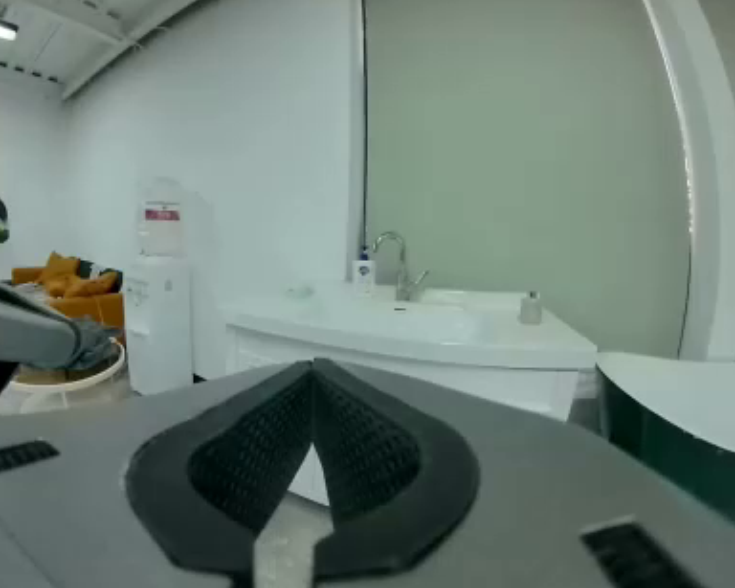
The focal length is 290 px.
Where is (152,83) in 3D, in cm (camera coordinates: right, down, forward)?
(-166.1, -158.4, 145.4)

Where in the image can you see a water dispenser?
[157, 290]

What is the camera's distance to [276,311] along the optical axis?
2.999 feet

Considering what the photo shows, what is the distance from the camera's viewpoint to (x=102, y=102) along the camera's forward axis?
1701 millimetres

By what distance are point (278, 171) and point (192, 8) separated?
1.722 m

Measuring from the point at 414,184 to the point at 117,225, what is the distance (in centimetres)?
236.8

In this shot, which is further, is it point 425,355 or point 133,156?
point 133,156

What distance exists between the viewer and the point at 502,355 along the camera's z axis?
677 mm

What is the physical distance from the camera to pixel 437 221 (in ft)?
4.243

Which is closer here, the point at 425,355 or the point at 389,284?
the point at 425,355

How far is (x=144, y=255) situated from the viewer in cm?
136.2

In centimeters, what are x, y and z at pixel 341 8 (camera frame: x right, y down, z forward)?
(-6.7, -141.2, 100.8)

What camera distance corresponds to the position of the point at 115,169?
5.684 ft

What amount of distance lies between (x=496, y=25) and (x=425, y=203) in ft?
3.206

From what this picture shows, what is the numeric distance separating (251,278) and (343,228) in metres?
0.583

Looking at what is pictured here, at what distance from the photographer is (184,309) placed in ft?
5.249

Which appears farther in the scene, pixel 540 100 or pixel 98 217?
pixel 98 217

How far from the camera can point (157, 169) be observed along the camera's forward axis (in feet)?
5.092
